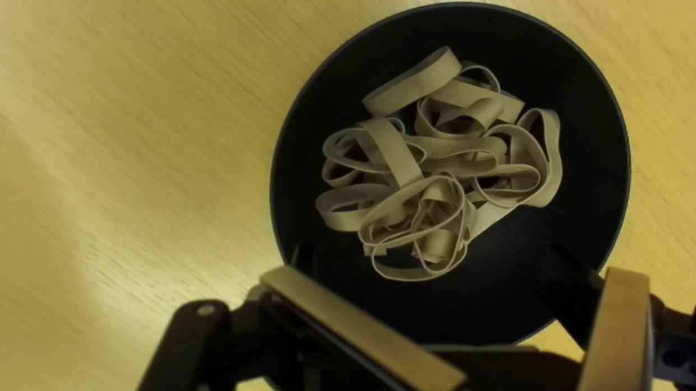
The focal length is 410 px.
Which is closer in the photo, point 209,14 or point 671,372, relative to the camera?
point 671,372

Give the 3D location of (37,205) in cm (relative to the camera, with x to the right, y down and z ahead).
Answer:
(-18.3, 0.6, 24.3)

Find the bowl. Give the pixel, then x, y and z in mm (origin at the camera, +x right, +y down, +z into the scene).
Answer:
(589, 163), at (123, -16, 207)

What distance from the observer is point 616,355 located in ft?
0.27

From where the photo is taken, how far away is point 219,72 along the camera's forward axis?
230 millimetres

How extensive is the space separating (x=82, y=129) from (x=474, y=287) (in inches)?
9.55

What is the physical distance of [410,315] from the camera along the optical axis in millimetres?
231

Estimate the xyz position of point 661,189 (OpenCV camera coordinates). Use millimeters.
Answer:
(203, -4, 265)

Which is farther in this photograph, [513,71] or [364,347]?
[513,71]

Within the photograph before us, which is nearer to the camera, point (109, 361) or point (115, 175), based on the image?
point (115, 175)

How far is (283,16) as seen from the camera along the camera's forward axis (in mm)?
224

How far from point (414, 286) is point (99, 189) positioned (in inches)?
7.66

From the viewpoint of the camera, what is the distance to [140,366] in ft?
0.90

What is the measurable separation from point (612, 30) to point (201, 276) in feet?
0.95

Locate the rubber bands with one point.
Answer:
(455,147)

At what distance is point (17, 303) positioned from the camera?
0.26 meters

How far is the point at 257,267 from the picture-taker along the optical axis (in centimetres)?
26.1

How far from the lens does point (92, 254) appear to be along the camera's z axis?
0.830ft

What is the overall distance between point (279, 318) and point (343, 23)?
177mm
